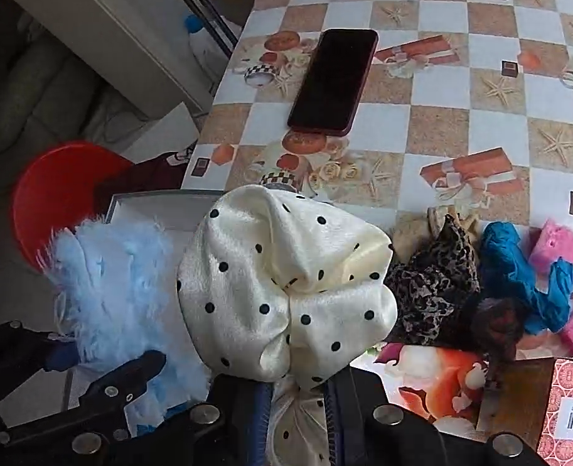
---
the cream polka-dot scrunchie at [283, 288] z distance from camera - 9.4 centimeters
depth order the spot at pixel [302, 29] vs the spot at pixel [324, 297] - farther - the spot at pixel [302, 29]
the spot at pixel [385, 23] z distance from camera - 44.4 centimeters
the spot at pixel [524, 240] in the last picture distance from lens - 30.8 centimeters
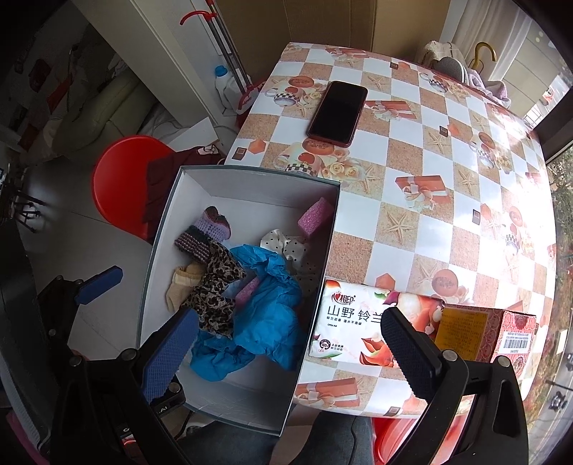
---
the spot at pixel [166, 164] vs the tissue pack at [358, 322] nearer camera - the tissue pack at [358, 322]
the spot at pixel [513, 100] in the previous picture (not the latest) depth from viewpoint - 35.1 centimeters
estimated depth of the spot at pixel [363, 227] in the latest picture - 30.2 centimeters
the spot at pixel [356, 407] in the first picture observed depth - 8.3 centimeters
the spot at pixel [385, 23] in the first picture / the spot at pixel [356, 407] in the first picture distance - 49.2 centimeters
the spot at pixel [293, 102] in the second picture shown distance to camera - 35.8 centimeters
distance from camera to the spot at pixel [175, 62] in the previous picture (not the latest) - 111.3 centimeters
